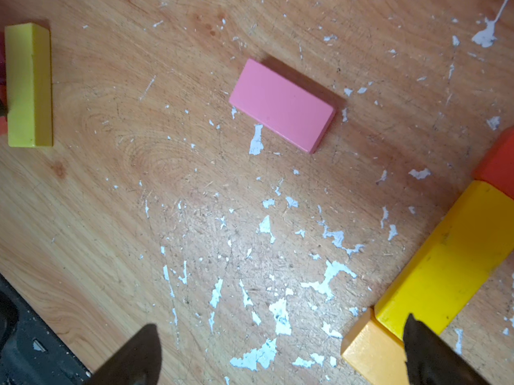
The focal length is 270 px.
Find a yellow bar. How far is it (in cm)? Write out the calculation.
Pixel: (485, 225)
Endpoints: (395, 335), (508, 197)
Apparent size = sqrt((508 - 395)**2 + (335 - 197)**2) = 178 px
True size ~ 8.9 cm
Depth = focal length * true size / apparent size = 270 * 8.9 / 178 = 13.5 cm
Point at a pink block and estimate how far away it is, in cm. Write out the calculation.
Pixel: (265, 96)
Endpoints: (238, 80), (324, 132)
Apparent size = sqrt((324 - 238)**2 + (132 - 80)**2) = 100 px
True size ~ 6.1 cm
Depth = focal length * true size / apparent size = 270 * 6.1 / 100 = 16.5 cm
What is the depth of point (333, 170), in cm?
17.2
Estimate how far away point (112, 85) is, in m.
0.212
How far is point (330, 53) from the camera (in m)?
0.170
